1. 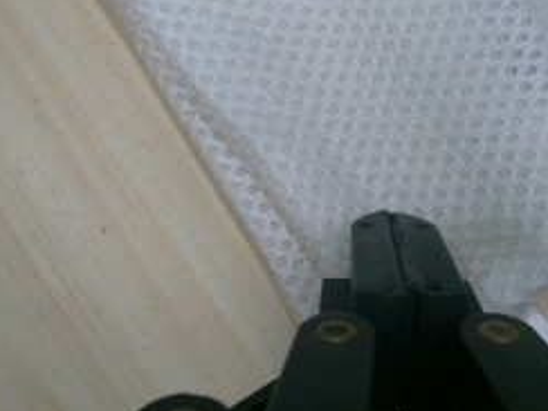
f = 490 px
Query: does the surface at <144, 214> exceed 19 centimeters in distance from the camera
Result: no
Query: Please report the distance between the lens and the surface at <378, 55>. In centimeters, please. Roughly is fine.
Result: 11
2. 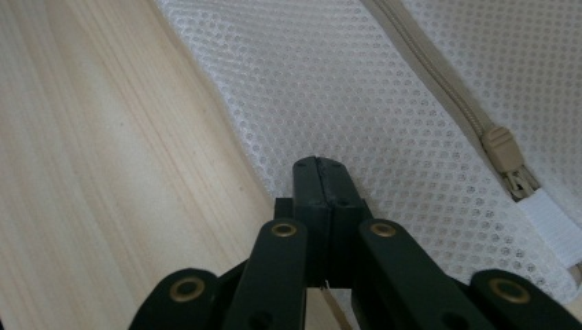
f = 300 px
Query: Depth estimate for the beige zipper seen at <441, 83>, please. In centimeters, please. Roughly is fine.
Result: 11
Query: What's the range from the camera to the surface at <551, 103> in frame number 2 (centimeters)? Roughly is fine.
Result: 11
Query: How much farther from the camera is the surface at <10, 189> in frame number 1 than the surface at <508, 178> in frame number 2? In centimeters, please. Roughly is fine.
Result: 2
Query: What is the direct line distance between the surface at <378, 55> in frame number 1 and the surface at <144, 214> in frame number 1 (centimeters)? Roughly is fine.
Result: 7
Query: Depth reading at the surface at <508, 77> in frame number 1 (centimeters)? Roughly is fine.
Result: 11
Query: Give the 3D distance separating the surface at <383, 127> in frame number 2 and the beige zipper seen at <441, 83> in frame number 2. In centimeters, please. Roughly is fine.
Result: 3
